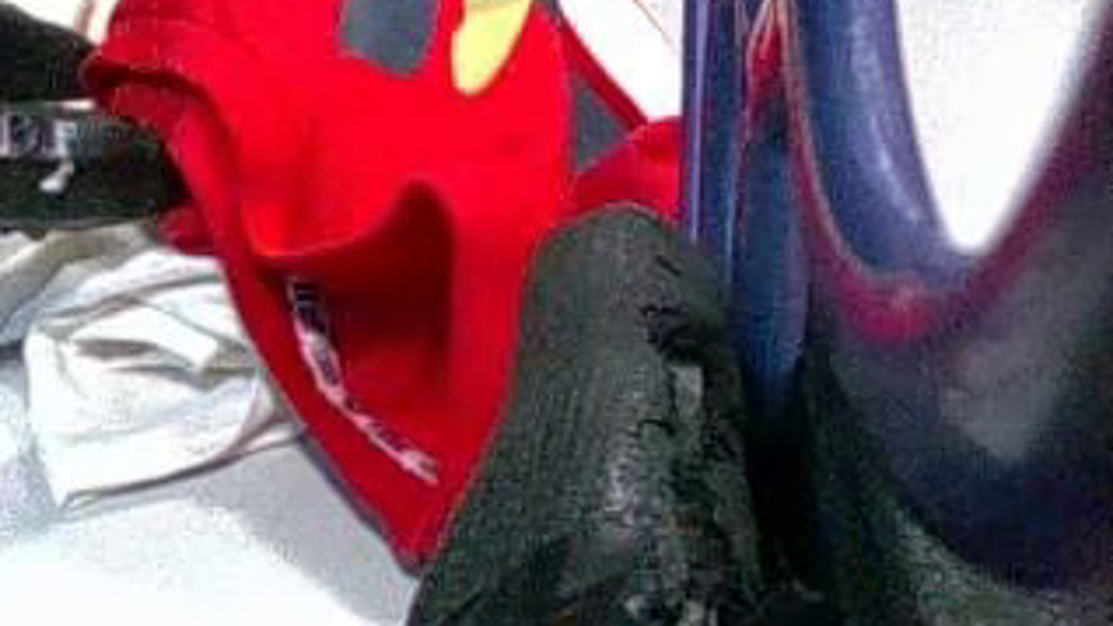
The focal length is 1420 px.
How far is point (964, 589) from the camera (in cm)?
6.6
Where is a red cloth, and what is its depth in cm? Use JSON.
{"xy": [372, 208], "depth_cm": 31.6}
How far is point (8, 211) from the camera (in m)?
0.335
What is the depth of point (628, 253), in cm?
8.4
